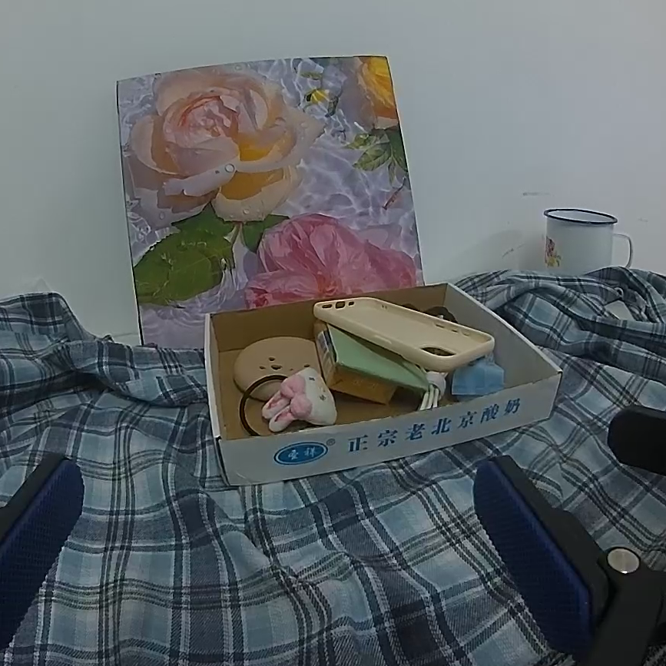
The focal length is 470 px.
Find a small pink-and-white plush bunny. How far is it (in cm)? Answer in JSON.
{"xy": [299, 403], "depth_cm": 31.3}
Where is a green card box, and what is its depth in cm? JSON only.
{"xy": [369, 369], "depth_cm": 32.0}
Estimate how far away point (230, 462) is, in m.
0.266
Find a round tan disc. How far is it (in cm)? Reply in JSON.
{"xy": [269, 361], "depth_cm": 38.5}
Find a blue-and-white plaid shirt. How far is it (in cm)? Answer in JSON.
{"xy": [203, 557], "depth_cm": 22.6}
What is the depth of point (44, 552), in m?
0.081
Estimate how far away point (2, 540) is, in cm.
6.8
